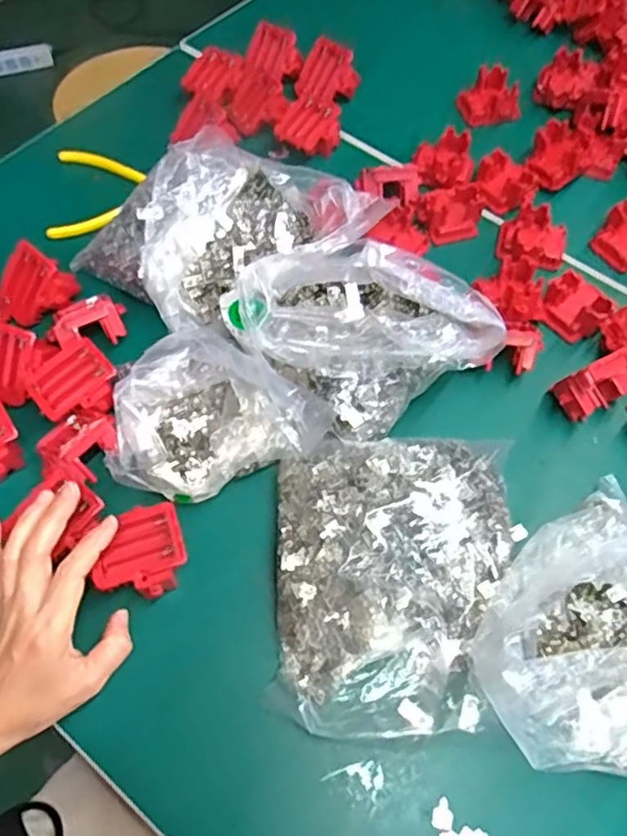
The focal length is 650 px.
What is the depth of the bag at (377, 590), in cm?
47.4
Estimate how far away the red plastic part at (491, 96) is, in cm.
76.4
